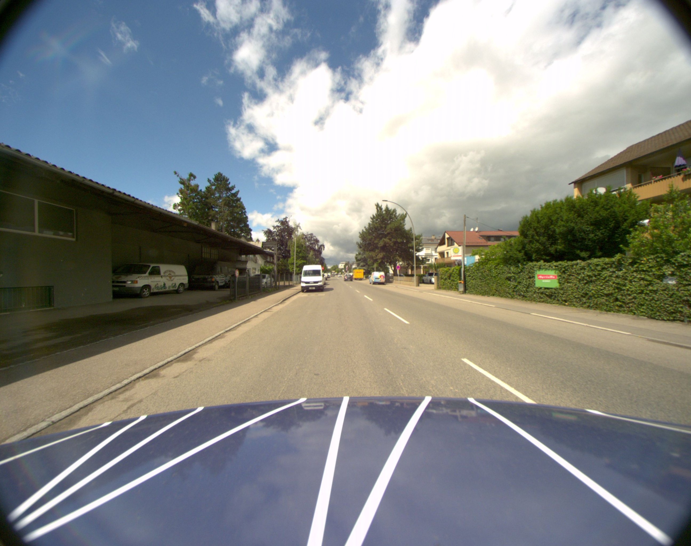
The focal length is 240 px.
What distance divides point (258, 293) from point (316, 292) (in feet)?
17.9

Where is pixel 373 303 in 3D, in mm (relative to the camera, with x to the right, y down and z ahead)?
(1377, 1438, 12614)

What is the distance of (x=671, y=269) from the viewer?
268 inches

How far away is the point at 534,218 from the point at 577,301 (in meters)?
4.06

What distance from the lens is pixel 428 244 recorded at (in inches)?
2721

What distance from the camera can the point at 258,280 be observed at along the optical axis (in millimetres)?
18011

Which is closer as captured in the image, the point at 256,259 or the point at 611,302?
the point at 611,302

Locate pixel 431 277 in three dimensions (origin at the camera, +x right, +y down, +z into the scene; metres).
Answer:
(13.21, 0.33, 38.05)

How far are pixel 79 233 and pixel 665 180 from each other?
31.7 metres

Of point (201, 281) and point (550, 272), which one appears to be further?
point (201, 281)

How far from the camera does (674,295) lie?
22.1 ft

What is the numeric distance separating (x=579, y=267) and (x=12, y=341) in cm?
1714

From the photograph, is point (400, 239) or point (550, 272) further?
point (400, 239)

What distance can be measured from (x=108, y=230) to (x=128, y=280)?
2516 mm

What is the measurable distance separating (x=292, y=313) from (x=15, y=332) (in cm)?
759

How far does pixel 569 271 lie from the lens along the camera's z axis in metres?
9.73

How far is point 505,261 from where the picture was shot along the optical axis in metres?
13.4

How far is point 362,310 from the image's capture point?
1037 centimetres

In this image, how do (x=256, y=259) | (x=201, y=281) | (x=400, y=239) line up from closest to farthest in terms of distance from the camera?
(x=201, y=281) < (x=400, y=239) < (x=256, y=259)

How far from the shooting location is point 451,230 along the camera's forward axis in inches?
1980

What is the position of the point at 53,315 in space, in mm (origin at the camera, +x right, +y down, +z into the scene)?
(-10127, 1376, 8371)

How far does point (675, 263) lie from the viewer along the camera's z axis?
671 cm

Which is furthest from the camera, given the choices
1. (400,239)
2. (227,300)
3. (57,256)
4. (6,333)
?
(400,239)
